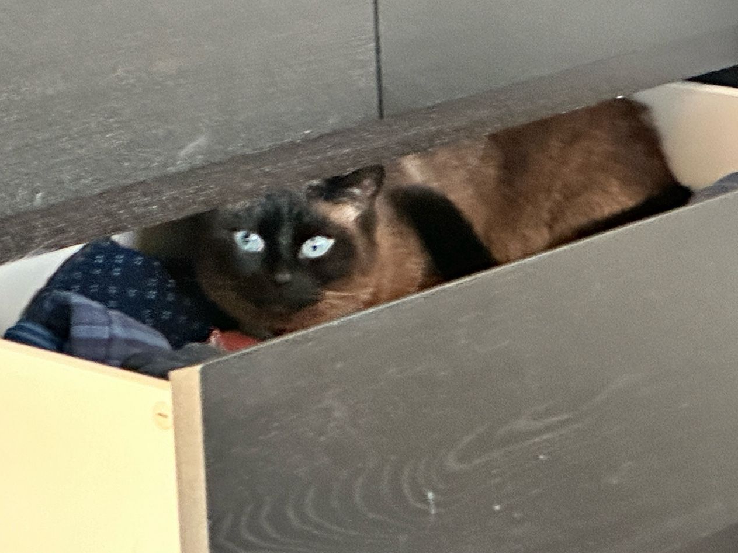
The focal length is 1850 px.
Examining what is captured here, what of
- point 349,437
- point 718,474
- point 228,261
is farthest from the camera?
point 228,261

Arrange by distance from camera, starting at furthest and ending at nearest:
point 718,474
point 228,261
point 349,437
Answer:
point 228,261, point 718,474, point 349,437

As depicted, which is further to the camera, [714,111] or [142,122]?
[714,111]

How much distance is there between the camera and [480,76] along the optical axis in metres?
1.61

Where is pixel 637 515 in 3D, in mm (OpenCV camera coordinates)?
(206, 184, 1429)

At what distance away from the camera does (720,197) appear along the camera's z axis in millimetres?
1428

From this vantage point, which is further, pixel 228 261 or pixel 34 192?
pixel 228 261

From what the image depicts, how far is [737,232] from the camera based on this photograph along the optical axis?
1.45 m

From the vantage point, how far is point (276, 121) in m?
1.46

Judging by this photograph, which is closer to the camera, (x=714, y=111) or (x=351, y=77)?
(x=351, y=77)

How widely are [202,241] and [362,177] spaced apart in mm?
177

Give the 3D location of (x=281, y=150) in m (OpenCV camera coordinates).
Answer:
(-0.07, -0.11, 1.56)

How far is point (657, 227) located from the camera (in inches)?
54.4

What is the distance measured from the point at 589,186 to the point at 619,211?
5 cm

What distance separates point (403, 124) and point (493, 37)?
4.6 inches

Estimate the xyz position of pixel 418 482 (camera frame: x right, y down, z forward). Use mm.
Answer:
(34, 142, 1277)

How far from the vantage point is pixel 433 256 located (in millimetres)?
1987

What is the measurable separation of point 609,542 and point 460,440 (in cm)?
19

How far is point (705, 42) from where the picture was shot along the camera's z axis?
190 centimetres

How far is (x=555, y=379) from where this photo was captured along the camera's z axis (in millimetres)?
1340

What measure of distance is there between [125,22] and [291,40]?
0.17m

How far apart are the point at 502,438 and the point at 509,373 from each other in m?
0.05

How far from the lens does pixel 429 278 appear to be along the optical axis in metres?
1.99
